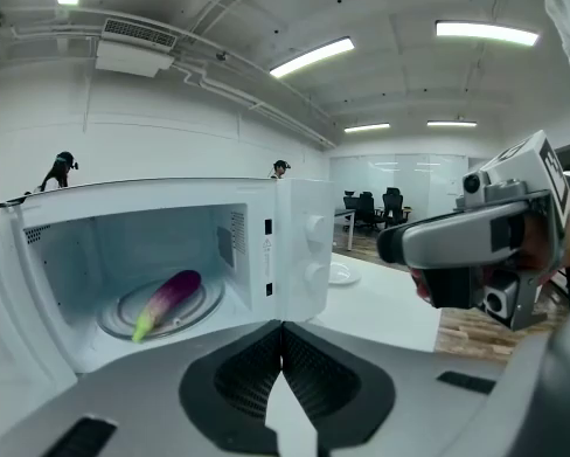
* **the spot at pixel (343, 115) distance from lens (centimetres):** 448.1
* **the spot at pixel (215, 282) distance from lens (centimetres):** 35.9
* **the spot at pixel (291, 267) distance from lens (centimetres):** 25.5
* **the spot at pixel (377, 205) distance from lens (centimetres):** 458.3
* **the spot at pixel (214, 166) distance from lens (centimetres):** 275.6
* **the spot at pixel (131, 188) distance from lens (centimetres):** 14.3
